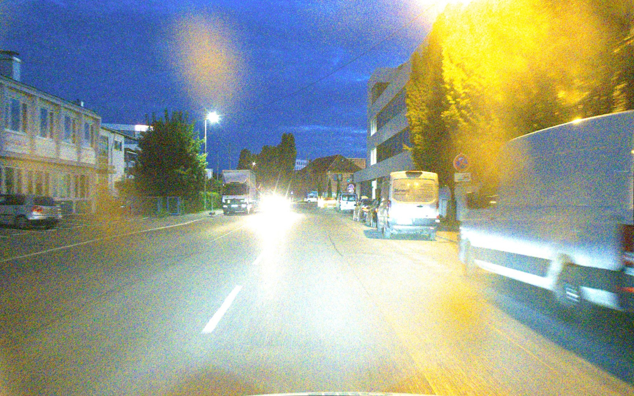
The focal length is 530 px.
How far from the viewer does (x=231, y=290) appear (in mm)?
8643

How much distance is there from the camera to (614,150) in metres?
6.26

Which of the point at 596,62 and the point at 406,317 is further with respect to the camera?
the point at 596,62

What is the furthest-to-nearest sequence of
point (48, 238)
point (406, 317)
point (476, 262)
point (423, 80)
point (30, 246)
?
1. point (423, 80)
2. point (48, 238)
3. point (30, 246)
4. point (476, 262)
5. point (406, 317)

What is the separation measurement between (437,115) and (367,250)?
46.9ft

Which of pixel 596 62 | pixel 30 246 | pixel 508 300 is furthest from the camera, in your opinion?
pixel 30 246

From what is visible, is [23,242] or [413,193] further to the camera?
[413,193]

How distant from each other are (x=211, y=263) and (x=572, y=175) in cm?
803

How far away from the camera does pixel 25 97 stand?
2835 cm

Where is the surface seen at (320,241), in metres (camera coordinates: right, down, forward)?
(-0.05, 1.52, 18.38)

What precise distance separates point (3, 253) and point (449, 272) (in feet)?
39.5

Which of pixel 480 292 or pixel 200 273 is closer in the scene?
pixel 480 292

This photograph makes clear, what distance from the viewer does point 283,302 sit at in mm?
7706

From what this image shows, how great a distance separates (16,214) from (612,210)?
22.8 meters

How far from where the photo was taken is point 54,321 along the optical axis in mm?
6621

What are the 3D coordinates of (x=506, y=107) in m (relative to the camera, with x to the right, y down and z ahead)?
(5.22, -2.36, 15.12)

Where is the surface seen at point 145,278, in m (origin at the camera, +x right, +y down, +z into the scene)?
(-3.33, 1.50, 10.05)

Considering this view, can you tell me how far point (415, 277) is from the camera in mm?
10350

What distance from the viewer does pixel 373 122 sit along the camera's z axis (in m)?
63.8

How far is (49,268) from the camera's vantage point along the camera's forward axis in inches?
464

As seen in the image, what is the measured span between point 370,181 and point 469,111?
44.8 meters

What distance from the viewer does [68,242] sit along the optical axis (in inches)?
726

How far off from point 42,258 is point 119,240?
5.73 metres
